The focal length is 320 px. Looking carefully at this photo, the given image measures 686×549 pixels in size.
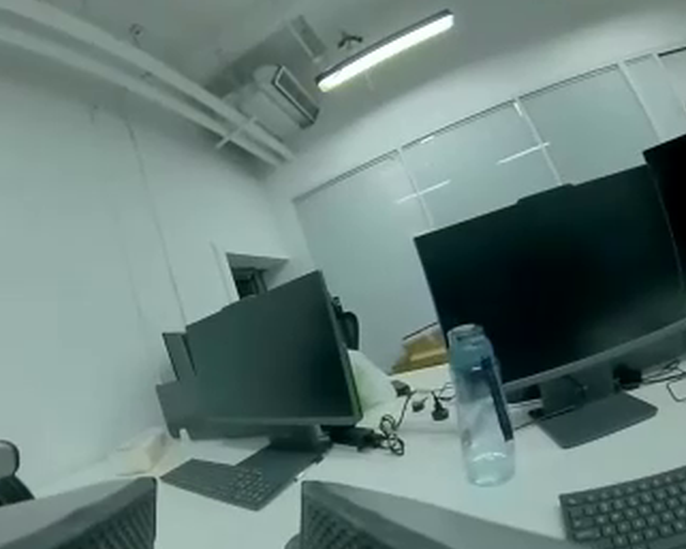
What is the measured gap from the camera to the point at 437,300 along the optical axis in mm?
627

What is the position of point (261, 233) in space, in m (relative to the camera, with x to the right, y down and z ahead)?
(-0.768, -0.410, 3.111)

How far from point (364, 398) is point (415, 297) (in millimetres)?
2104

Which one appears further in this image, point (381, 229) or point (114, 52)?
point (381, 229)

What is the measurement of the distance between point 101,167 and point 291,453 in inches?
73.03

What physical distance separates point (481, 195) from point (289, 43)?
2.205 metres

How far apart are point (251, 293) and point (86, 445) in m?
2.285

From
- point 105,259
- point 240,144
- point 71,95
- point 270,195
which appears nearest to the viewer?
point 105,259

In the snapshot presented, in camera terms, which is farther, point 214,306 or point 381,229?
point 381,229

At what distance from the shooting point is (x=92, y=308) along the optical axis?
1.189 meters

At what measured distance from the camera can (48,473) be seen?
0.711 m

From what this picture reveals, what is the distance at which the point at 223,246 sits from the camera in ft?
7.920

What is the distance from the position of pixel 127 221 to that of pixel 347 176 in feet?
7.321

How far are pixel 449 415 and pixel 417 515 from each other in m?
0.768

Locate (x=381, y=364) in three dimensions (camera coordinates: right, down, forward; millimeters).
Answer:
(390, 840, 3113)

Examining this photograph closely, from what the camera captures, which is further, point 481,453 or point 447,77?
point 447,77

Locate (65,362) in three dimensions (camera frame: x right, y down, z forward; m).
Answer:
(-1.127, 0.340, 0.964)

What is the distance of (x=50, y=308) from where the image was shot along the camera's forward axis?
98.2 cm

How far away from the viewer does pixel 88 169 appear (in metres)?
1.428

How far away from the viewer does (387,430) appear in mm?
747

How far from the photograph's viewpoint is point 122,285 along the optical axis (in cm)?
140.0

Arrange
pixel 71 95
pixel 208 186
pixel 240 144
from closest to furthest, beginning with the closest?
pixel 71 95, pixel 208 186, pixel 240 144

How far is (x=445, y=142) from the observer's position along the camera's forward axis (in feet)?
9.951
